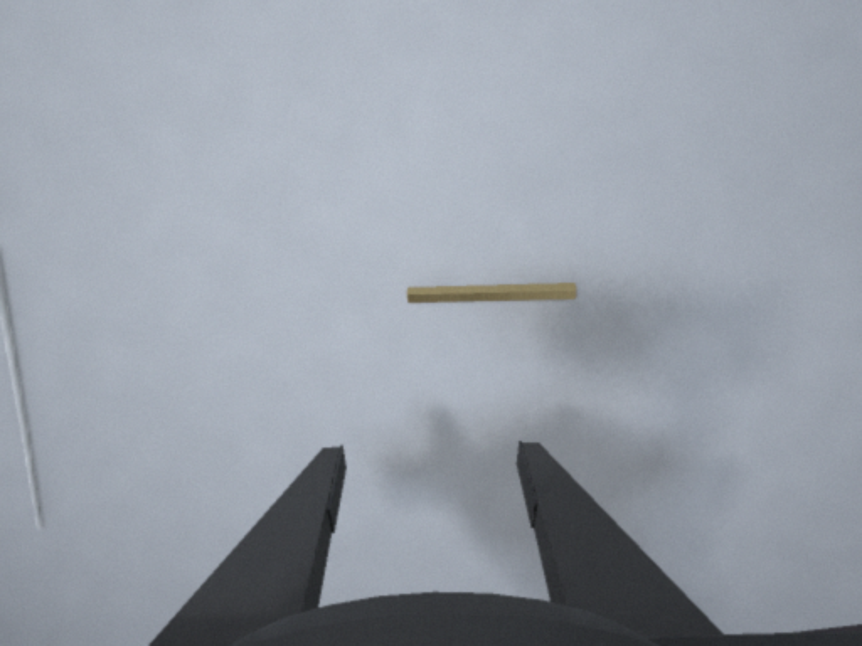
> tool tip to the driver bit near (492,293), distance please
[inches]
Approximately 2.8 in.
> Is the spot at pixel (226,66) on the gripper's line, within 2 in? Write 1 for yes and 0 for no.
0
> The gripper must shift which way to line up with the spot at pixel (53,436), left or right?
Left, judging by the image.
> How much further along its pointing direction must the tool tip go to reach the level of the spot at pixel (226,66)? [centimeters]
Something like 8.2 cm.
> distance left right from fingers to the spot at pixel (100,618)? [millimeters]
247 mm to the left or so.
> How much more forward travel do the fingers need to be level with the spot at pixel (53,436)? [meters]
0.097 m or so.
